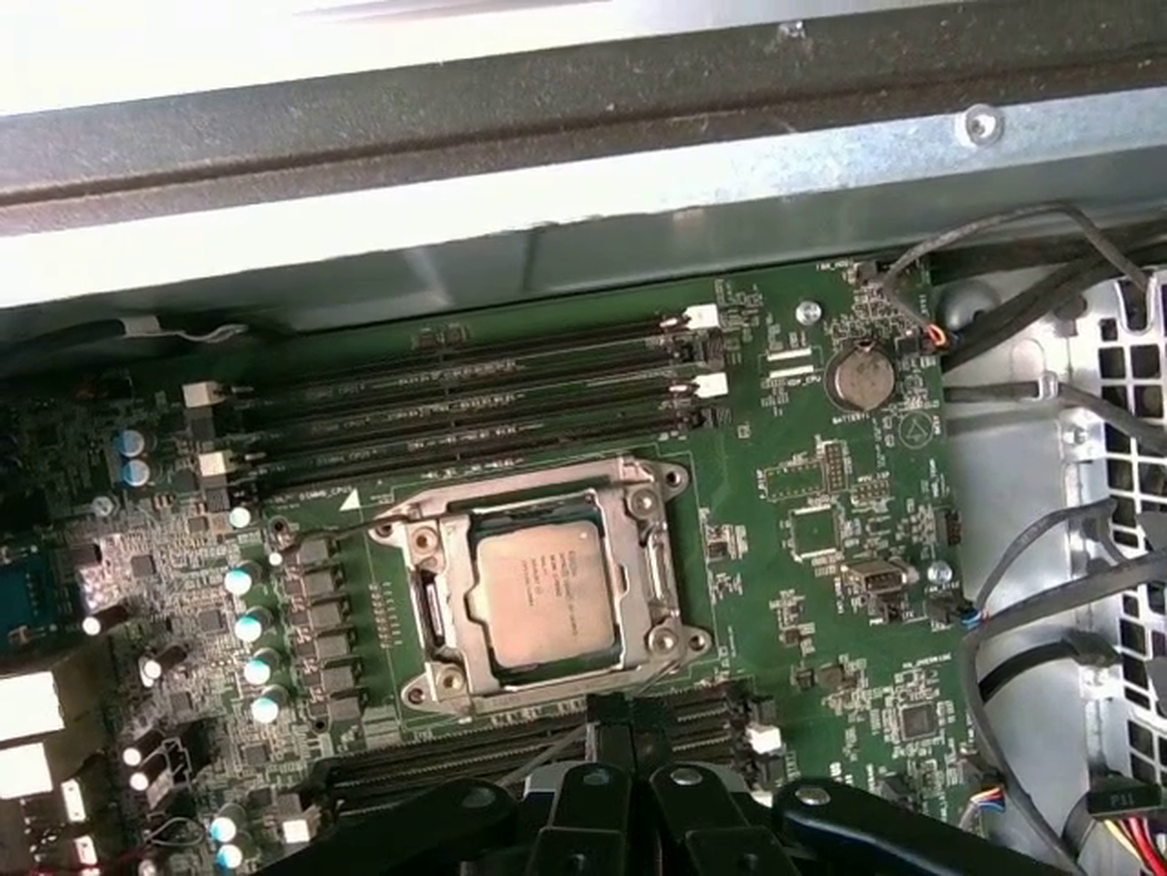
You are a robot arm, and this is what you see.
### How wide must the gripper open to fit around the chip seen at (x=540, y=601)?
42 mm

